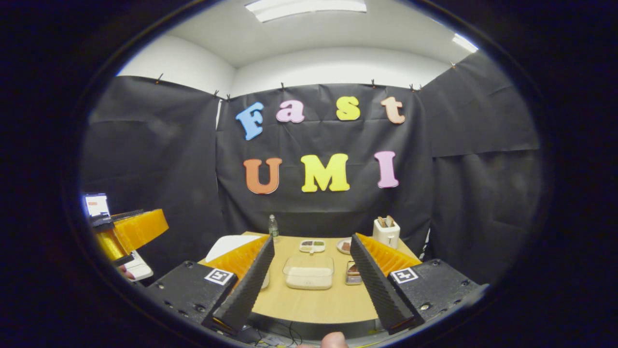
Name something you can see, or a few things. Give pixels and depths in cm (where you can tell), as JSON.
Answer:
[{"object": "table", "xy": [313, 301]}, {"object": "chopstick holder", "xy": [354, 273], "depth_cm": 49.2}]

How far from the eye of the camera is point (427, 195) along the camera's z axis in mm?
1000

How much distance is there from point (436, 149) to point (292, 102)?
1301 millimetres

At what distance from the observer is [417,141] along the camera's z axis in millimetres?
1042

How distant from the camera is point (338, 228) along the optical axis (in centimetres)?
109.2

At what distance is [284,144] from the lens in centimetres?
117.3

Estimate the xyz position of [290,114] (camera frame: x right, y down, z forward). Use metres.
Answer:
(-0.164, -0.595, 1.173)

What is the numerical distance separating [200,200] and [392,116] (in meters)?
1.77

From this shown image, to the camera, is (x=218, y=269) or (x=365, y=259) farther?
(x=365, y=259)

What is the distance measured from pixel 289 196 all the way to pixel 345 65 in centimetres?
175.8

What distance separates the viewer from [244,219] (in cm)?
119.0

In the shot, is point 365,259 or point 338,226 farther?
point 338,226

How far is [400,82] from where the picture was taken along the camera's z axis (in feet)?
3.77

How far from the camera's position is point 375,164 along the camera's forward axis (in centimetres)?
109.3

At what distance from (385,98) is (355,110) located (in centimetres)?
36.2

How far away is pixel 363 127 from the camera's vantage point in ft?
3.71

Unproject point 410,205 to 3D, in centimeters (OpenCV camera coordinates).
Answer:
(79.8, 24.8, 102.9)

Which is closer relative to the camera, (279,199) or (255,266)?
(255,266)
